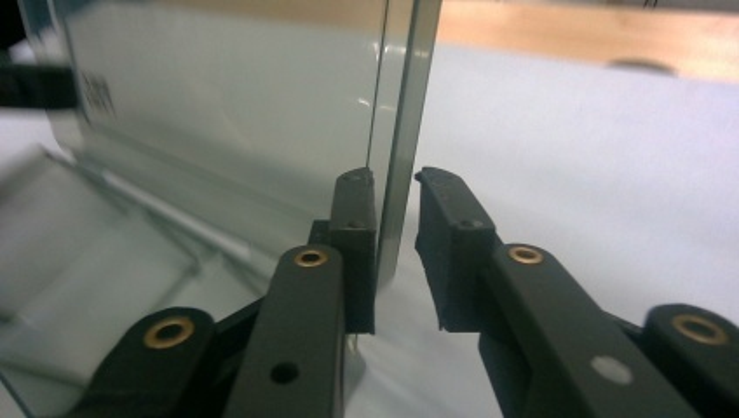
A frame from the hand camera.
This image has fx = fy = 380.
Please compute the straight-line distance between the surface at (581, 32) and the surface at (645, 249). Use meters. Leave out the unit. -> 0.191
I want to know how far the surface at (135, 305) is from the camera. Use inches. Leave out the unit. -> 6.0
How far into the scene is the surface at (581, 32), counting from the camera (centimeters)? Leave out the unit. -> 26.2
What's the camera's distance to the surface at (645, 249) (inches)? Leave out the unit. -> 5.4
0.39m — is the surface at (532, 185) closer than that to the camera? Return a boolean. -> true
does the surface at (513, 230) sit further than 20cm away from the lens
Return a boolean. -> false
